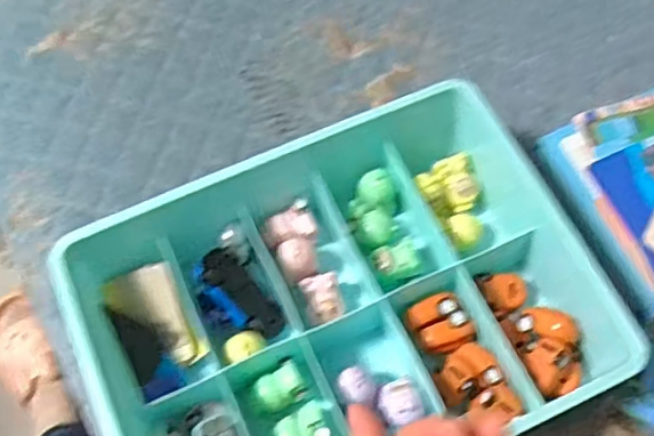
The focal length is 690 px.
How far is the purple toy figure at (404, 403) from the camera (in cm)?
44.2
